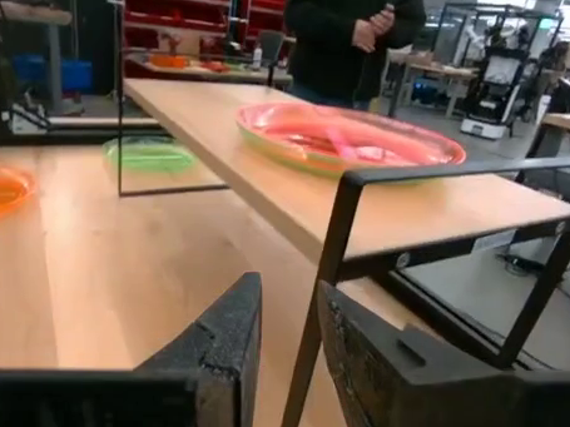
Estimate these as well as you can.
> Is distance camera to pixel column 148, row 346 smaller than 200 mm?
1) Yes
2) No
2) No
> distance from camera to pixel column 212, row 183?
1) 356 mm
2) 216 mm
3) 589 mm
3) 589 mm
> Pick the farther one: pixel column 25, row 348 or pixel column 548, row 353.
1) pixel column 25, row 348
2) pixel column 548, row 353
2) pixel column 548, row 353
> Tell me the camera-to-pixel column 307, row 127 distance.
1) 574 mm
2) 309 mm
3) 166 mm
2) 309 mm
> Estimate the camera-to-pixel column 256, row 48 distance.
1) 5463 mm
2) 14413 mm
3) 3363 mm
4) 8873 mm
3) 3363 mm
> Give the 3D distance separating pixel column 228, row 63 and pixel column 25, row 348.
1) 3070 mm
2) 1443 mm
1) 3070 mm
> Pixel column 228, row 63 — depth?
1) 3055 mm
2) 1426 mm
1) 3055 mm
